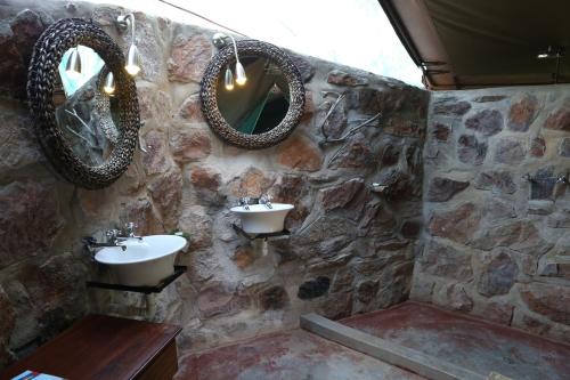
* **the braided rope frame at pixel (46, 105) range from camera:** 4.8 feet
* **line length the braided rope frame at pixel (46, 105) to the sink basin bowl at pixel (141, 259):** 2.1 feet
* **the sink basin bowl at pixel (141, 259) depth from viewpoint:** 5.2 feet
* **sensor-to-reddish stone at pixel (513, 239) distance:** 8.9 feet
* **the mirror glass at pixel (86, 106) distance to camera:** 5.6 feet
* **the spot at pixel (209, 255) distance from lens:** 7.6 feet
